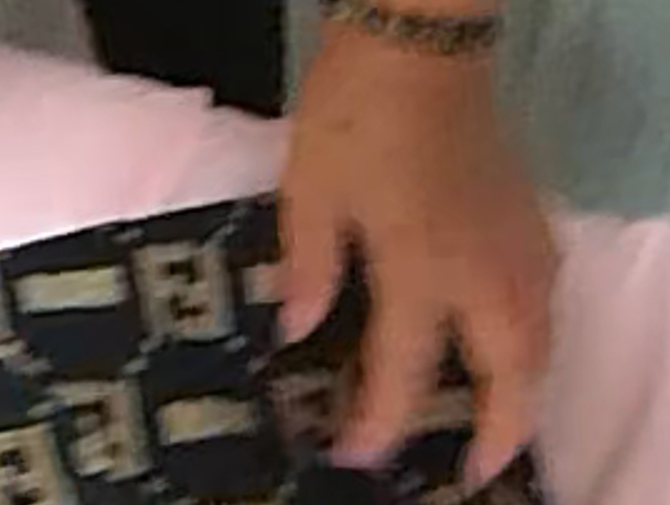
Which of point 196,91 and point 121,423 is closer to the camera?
point 121,423

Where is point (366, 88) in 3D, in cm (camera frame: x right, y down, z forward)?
(0.9, -4.9, 43.6)

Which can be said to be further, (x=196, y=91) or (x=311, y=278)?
(x=196, y=91)

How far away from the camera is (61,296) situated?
0.50 meters

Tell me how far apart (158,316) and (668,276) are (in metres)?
0.21

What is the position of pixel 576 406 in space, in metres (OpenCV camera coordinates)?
(0.093, 0.060, 0.558)

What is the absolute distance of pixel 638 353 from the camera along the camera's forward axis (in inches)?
22.22

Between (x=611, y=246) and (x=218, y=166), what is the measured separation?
16.1cm

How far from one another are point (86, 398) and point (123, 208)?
0.395 ft

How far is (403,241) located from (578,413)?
0.475ft

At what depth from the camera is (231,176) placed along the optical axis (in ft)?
1.91

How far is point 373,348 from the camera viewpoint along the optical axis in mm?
463

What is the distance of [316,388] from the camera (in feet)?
1.69

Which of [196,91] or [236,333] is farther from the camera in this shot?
[196,91]

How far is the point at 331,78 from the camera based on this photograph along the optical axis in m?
0.44

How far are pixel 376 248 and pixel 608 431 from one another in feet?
0.50

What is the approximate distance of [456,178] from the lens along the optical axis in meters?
0.46

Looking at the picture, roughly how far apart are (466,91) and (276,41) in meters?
0.50

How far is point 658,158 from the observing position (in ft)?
3.91

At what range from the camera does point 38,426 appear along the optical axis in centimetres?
48.0

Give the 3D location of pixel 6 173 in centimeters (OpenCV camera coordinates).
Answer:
(-13.6, -3.3, 58.3)
